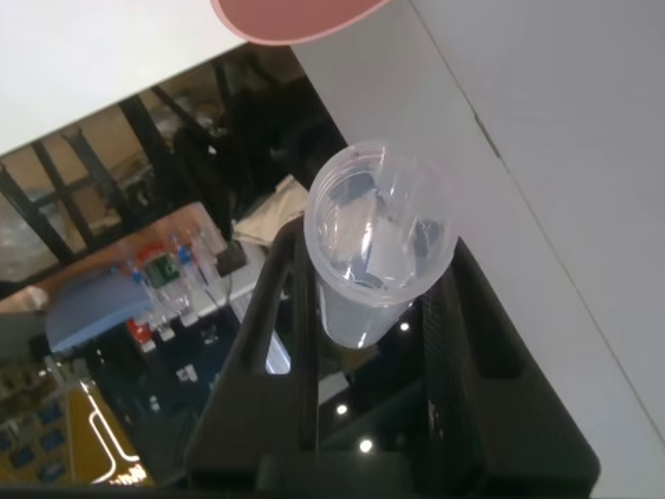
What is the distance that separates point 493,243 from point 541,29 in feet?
0.68

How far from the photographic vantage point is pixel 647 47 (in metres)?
0.26

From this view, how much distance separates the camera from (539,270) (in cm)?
42.1

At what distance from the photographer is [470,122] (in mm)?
414

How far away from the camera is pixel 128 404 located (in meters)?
2.53

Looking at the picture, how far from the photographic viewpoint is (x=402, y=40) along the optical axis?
1.440 ft

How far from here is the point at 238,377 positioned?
0.08 m

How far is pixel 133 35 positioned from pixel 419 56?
0.846 ft

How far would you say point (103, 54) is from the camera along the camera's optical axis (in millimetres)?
289

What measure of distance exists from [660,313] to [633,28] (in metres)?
0.20

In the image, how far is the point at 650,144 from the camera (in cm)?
28.1

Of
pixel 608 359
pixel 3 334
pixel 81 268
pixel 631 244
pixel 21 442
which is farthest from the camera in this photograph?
pixel 21 442

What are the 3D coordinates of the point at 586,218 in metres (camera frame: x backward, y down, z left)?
(-0.348, -0.024, -0.197)

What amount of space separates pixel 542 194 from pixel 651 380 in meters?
0.18

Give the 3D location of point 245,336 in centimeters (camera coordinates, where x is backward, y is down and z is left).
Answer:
(-9.1, 1.8, 1.8)

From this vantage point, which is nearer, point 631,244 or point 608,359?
point 631,244

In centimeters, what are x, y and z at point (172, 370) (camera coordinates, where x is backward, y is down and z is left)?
(-254.2, 69.0, 91.1)

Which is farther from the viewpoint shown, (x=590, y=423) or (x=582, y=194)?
(x=590, y=423)

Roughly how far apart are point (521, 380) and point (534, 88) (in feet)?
1.02

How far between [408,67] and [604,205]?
22.8 centimetres

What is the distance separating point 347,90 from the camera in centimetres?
54.5

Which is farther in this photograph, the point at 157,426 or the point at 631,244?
the point at 157,426

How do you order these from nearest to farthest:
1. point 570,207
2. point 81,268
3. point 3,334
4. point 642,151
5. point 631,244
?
1. point 642,151
2. point 631,244
3. point 570,207
4. point 81,268
5. point 3,334
